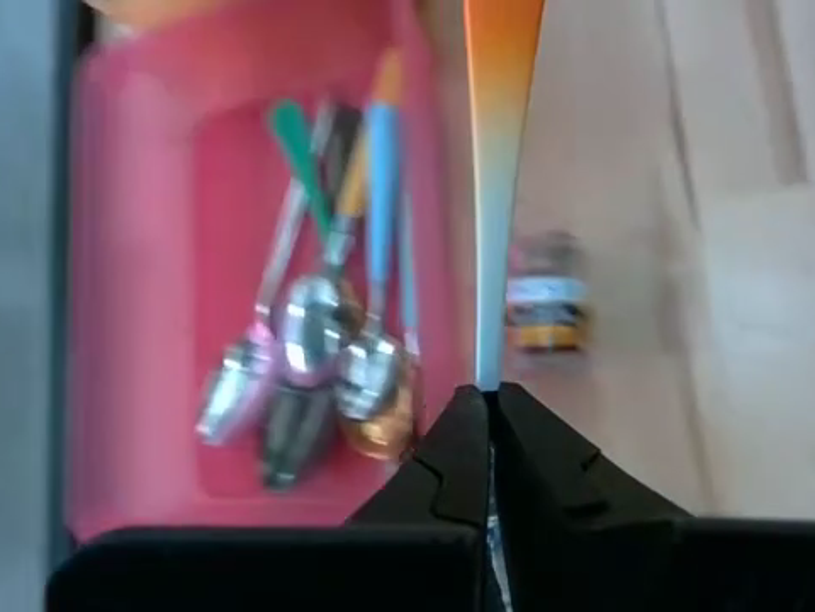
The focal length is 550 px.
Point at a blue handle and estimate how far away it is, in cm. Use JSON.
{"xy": [382, 118], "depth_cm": 27.2}
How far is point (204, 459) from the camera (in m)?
0.313
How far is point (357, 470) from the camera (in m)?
0.278
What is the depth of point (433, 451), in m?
0.076
